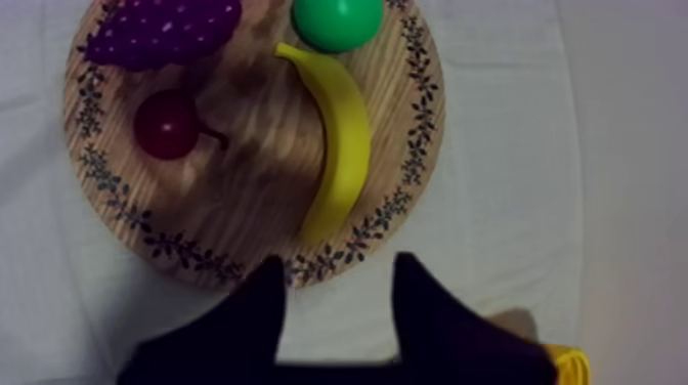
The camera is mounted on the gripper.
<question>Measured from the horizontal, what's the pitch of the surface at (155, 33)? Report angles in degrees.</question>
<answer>Approx. 16 degrees</answer>
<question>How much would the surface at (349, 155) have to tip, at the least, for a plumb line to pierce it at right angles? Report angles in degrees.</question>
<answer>Approx. 9 degrees</answer>
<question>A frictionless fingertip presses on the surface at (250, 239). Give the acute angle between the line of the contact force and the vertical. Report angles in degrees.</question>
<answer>Approx. 9 degrees</answer>
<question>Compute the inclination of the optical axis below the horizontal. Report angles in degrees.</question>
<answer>Approx. 69 degrees</answer>
